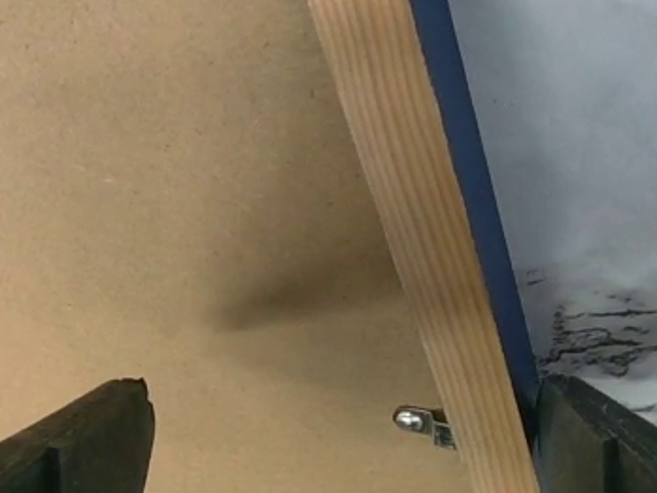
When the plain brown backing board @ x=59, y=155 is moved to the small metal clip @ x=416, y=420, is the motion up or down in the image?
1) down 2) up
1
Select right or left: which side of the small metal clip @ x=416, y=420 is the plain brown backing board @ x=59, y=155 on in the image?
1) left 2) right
1
